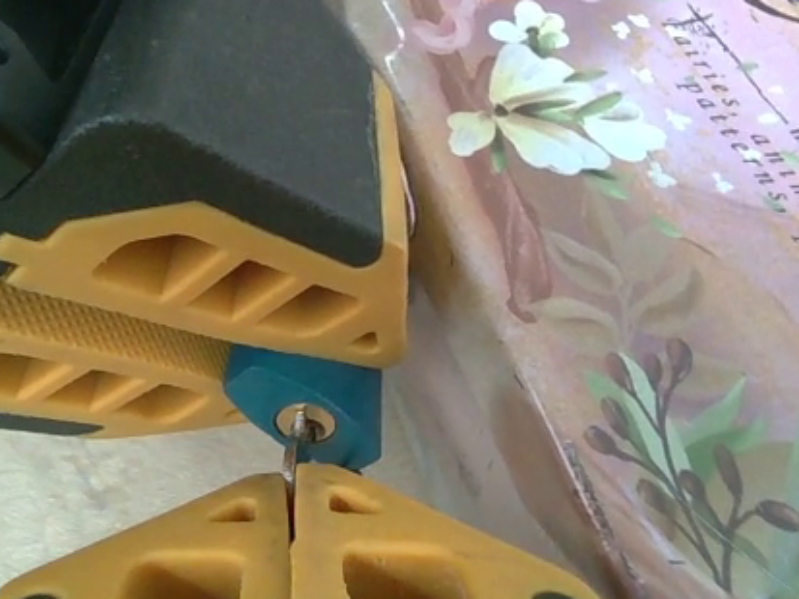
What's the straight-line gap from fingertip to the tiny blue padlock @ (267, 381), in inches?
0.6 in.

